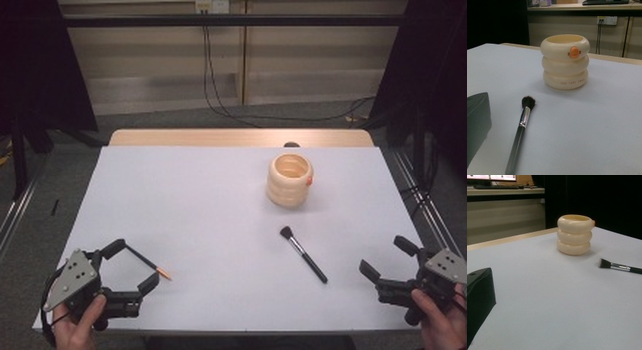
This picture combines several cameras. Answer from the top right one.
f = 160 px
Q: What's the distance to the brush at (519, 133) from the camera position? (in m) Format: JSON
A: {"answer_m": 0.232}
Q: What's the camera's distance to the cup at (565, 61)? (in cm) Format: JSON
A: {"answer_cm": 31.1}
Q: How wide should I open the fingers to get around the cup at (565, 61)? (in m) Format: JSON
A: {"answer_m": 0.096}
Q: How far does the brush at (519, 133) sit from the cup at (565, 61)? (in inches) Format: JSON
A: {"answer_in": 6.3}
